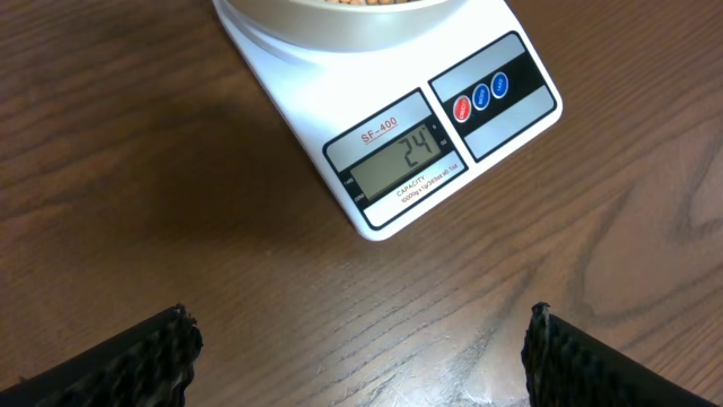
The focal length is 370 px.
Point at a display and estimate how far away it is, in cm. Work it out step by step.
Position in the image: (400, 158)
Edges: (358, 185), (433, 139)
Size in the image = sqrt((433 - 358)^2 + (185 - 139)^2) = 88 px
Actual size ≈ 5.1 cm
Distance from the camera = focal length * actual size / size in the image = 370 * 5.1 / 88 = 21.4 cm
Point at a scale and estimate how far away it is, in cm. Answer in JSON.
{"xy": [410, 113], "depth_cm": 20.7}
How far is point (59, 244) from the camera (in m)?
0.195
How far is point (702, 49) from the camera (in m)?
0.262
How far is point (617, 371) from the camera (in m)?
0.068
